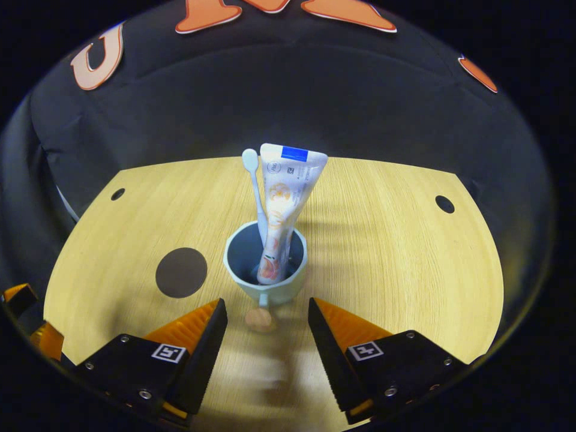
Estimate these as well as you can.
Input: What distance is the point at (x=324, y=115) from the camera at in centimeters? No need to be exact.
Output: ~34 cm.
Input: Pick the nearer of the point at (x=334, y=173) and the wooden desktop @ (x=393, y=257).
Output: The wooden desktop @ (x=393, y=257).
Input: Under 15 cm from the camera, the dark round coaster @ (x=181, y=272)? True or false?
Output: False.
